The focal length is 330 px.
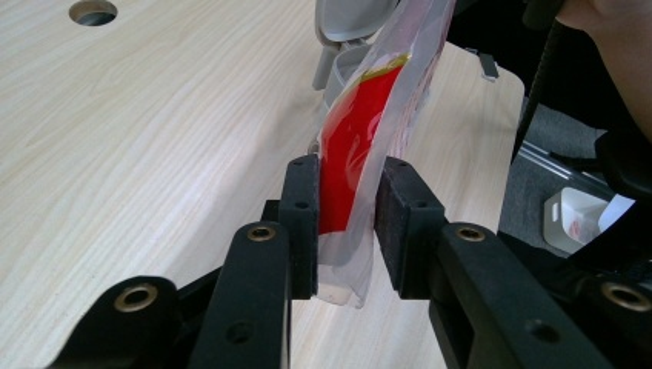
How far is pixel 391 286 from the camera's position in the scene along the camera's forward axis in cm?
29.7

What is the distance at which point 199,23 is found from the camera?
409 mm

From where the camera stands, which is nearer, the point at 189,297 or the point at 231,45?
the point at 189,297

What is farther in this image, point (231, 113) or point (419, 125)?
point (419, 125)

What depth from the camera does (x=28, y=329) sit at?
0.762ft

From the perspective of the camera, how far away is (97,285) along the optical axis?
253 millimetres

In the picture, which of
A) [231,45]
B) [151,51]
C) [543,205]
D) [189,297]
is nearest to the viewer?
[189,297]

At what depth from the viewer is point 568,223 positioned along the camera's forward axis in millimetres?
1062

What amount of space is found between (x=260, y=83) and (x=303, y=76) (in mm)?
54

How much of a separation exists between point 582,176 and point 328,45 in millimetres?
1403

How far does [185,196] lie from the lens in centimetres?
30.0

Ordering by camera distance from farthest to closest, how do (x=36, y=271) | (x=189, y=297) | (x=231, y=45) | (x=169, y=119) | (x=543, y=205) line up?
1. (x=543, y=205)
2. (x=231, y=45)
3. (x=169, y=119)
4. (x=36, y=271)
5. (x=189, y=297)

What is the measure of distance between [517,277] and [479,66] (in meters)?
0.49

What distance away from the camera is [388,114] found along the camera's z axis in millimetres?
107

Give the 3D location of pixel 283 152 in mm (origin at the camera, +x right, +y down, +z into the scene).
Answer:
(-43, -33, 342)

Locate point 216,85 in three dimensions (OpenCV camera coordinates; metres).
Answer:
(-0.121, -0.110, 0.367)

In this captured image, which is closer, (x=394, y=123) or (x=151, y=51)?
(x=394, y=123)

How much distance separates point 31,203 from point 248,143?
18.5 centimetres

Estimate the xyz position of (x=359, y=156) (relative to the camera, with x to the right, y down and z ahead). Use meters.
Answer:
(0.010, -0.009, 0.103)

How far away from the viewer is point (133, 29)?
383 millimetres

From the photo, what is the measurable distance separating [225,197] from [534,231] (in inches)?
45.20

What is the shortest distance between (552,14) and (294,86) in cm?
25.3

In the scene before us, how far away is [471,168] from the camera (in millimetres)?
382
